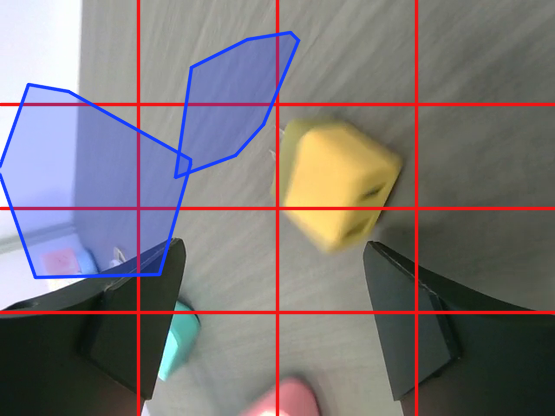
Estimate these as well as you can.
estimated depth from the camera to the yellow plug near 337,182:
12.4 cm
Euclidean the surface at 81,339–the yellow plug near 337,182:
9.0 cm
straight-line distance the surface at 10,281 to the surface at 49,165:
36.2 cm
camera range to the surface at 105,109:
38.6 cm
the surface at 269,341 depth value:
25.2 cm
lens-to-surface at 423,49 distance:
11.5 cm
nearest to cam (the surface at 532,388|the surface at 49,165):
the surface at 532,388
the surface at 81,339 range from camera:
7.2 cm
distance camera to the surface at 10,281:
76.8 cm
